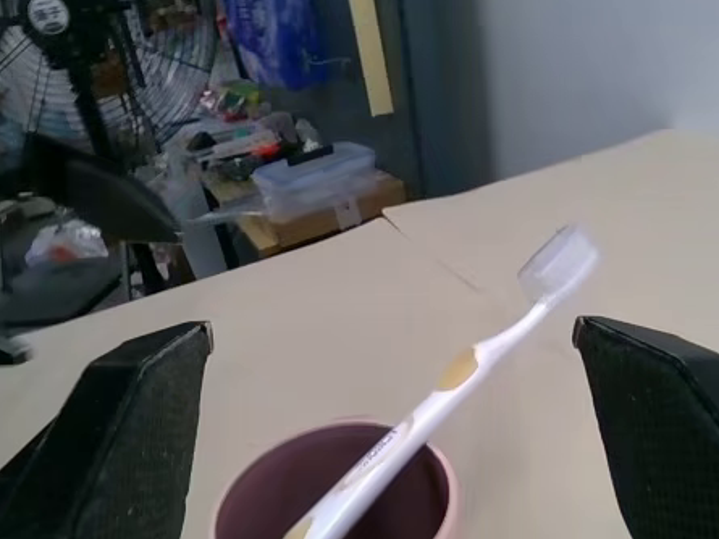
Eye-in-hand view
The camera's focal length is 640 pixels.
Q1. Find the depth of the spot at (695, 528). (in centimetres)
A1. Approx. 6.9 centimetres

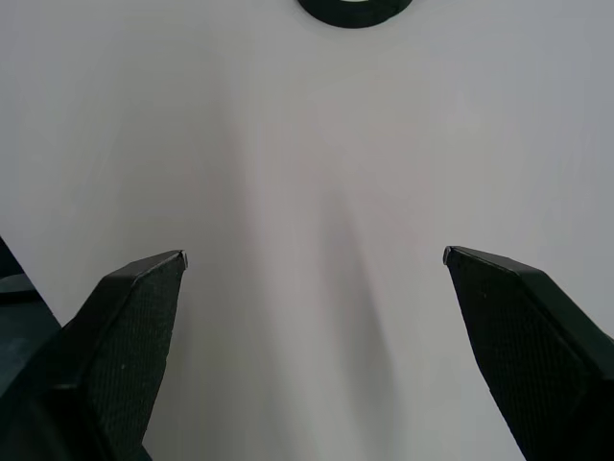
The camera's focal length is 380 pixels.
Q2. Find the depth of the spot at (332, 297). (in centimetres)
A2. Approx. 16.5 centimetres

